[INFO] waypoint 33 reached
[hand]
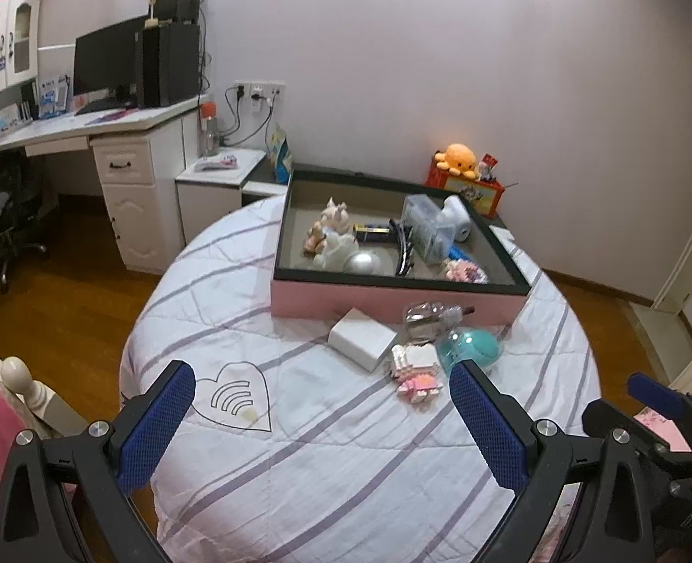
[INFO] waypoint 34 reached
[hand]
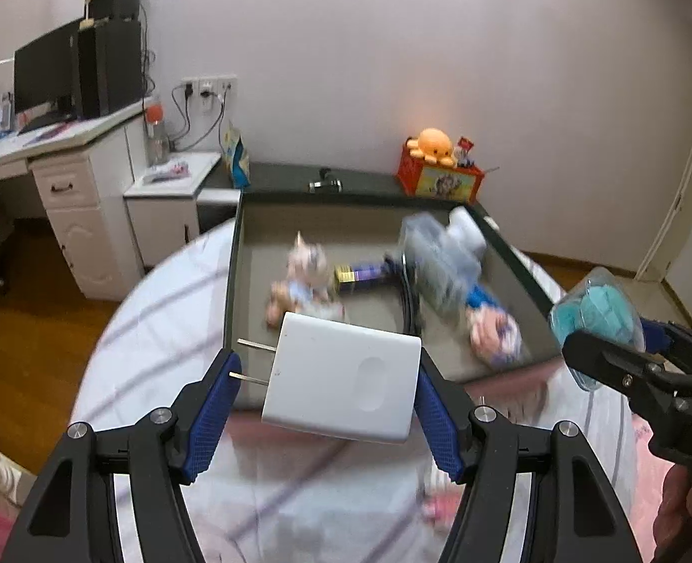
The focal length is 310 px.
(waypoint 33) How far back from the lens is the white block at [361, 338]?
Approximately 0.264 meters.
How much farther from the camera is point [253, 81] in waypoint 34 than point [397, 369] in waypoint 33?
0.757 meters.
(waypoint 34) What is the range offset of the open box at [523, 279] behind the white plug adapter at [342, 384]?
Approximately 0.186 meters.
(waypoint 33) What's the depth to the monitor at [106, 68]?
Approximately 0.871 meters.
